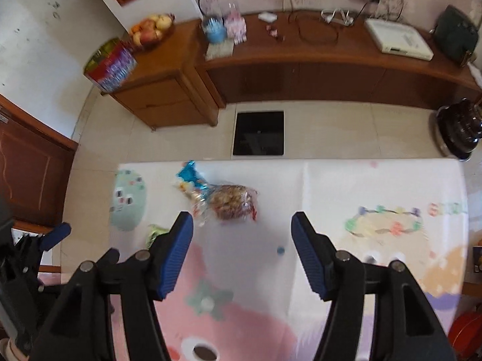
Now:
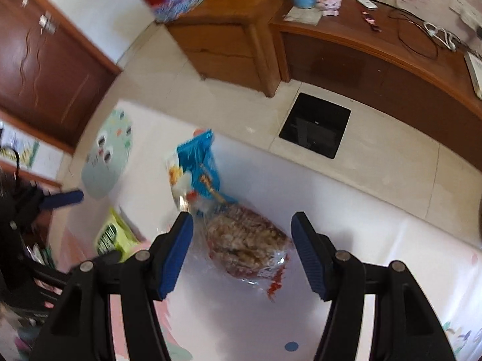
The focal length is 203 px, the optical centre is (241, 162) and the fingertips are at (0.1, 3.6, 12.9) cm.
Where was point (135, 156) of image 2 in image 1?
[151, 191]
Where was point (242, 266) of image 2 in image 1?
[233, 209]
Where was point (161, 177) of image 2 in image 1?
[174, 193]
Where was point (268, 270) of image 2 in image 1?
[245, 204]
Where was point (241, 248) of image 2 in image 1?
[228, 200]
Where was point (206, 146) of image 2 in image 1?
[193, 168]
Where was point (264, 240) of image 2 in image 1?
[236, 191]
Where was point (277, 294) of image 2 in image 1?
[257, 219]
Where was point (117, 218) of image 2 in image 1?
[156, 227]
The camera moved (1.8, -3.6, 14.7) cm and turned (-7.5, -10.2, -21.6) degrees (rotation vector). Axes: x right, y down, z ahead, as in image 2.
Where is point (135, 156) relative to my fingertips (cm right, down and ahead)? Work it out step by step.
Match in image 1: (151, 191)
Lens distortion: large, but it mostly cancels out here
With the camera's turn undone = (151, 191) rotated by (7.5, 10.2, 21.6) degrees = (192, 137)
Shift in x = 192 - 135 = 57 px
Pixels from centre = 192 - 241 = -49 px
Depth = (focal length * move right - pixels from centre * move ahead) / shift = (203 * 1.8 - (-49) * 14.7) / 57 = (365.4 - (-720.3)) / 57 = 1085.7 / 57 = 19.0 cm
Right of the camera: about -11.0 cm
Down from the camera: about -0.6 cm
From the fingertips = (right, down, depth) - fingertips = (-11.0, -0.6, 19.0) - (0.1, 3.6, 12.9) = (-11.1, -4.2, 6.1) cm
Between the fingers? no
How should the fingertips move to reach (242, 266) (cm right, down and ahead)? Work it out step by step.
Match in image 1: (233, 209)
Lens distortion: too large to triangulate
Depth: about 11.1 cm
Right of the camera: about 0.0 cm
Down from the camera: about 6.3 cm
From the fingertips = (right, down, depth) - fingertips = (0.0, 6.3, 11.1) - (0.1, 3.6, 12.9) = (-0.1, 2.7, -1.8) cm
Between the fingers? no
